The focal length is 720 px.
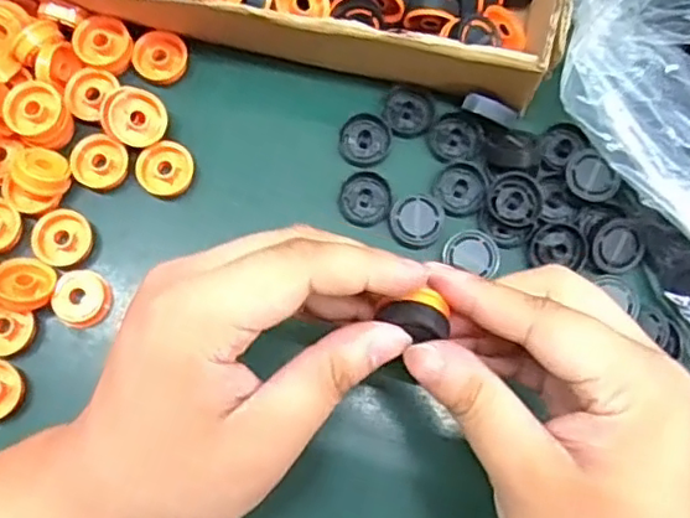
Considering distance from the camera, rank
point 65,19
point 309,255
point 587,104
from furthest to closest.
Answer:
point 65,19
point 587,104
point 309,255

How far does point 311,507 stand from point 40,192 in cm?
18.5

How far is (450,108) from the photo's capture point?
1.151 ft

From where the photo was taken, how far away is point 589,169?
335mm

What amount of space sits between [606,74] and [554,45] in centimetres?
2.6

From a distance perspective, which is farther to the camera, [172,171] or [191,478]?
[172,171]

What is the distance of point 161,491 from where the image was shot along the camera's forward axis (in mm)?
223

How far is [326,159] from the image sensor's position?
35.5 cm

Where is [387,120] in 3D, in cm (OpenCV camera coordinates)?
(2.0, -6.7, 35.2)

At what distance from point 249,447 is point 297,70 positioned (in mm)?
203

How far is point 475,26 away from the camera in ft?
1.070

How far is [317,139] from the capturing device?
356 millimetres

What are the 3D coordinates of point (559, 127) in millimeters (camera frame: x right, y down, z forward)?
(102, -63, 343)

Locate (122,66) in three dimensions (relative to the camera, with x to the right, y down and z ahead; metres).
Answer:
(-0.106, -0.092, 0.345)

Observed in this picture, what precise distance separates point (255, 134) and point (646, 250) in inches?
7.56

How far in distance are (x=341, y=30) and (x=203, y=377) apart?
168mm

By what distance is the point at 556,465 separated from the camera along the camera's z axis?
8.72 inches

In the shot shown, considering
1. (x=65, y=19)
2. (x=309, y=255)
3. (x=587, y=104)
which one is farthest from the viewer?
(x=65, y=19)

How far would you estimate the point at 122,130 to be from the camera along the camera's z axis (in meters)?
0.333

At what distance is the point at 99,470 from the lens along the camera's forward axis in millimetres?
226

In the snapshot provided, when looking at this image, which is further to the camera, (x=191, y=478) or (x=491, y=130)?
(x=491, y=130)

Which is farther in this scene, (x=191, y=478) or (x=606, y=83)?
(x=606, y=83)

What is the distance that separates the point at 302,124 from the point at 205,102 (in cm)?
4.9
